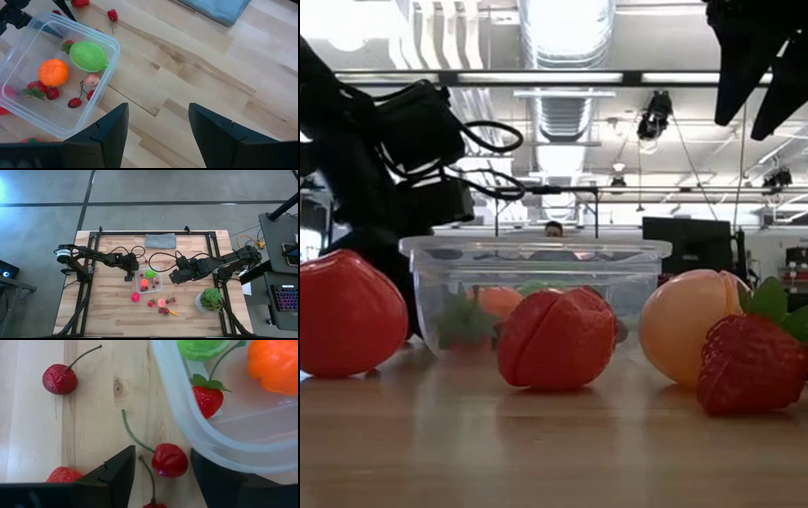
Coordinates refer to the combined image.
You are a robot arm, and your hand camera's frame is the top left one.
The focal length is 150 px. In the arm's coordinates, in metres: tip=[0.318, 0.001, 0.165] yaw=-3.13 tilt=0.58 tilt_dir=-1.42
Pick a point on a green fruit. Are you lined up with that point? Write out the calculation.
Green fruit: at (88, 55)
Going straight down, the gripper lands at: (162, 113)
Error right in the picture ≈ -0.125 m
Error up in the picture ≈ 0.094 m
Picture right, in the arm's axes = (cos(yaw), sin(yaw)) = (cos(-3.13), sin(-3.13)) = (-1.000, -0.012)
Picture up, in the arm's axes = (-sin(yaw), cos(yaw)) = (0.012, -1.000)
Move = error right * picture right + error up * picture up = -0.125 * (-1.000, -0.012) + 0.094 * (0.012, -1.000) = (0.126, -0.092) m
New position = tip + move = (0.318, 0.001) + (0.126, -0.092) = (0.444, -0.091) m
Distance to move = sqrt(0.126^2 + (-0.092)^2) = 0.156 m
Lined up (within 0.02 m)? 0.156 >= 0.02, so no
